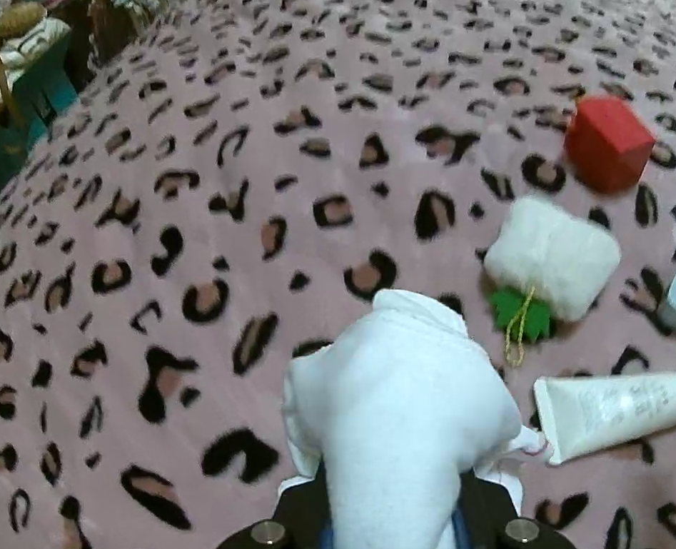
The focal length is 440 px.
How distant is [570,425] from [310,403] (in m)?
0.154

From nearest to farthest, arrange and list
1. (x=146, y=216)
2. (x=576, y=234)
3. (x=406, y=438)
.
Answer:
(x=406, y=438) < (x=576, y=234) < (x=146, y=216)

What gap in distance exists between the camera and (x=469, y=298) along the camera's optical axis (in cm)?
24.6

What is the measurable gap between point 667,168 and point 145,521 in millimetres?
432

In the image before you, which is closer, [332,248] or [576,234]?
[576,234]

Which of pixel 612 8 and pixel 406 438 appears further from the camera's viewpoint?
pixel 612 8

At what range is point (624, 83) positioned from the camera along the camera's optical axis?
0.347m

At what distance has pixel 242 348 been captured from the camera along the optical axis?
25.1 centimetres

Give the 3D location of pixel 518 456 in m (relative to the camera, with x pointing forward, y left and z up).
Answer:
(0.113, -0.053, -0.053)

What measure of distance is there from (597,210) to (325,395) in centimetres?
25.3

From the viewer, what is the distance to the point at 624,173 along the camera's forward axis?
0.253m

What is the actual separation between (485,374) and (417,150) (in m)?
0.245

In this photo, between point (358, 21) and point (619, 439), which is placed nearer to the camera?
point (619, 439)

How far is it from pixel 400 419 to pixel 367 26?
484mm

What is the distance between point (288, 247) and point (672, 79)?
453 millimetres

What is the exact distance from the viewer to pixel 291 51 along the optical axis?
427 millimetres

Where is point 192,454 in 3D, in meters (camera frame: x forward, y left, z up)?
(0.214, 0.081, -0.094)

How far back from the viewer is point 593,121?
0.814ft

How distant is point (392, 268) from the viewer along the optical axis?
26.5cm

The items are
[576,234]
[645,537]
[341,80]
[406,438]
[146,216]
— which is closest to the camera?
[406,438]

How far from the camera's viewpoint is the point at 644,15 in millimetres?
480

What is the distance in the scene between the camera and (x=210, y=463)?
21.0 centimetres

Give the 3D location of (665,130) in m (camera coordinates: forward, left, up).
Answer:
(0.297, -0.282, 0.142)
